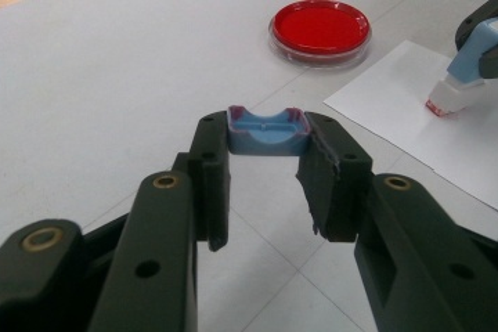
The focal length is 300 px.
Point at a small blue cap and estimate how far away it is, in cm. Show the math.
Pixel: (267, 132)
Endpoints: (228, 130), (310, 130)
Size in pixels = 310 - 228 = 82 px
Physical size ~ 2.3 cm
Depth = focal length * physical size / size in pixels = 300 * 2.3 / 82 = 8.4 cm
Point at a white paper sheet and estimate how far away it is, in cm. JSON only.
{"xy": [465, 154], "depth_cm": 17.5}
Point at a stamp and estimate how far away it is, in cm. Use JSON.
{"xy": [468, 65], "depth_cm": 16.5}
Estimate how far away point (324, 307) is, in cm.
13.0
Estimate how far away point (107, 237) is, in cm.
6.6
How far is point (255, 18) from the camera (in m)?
0.27
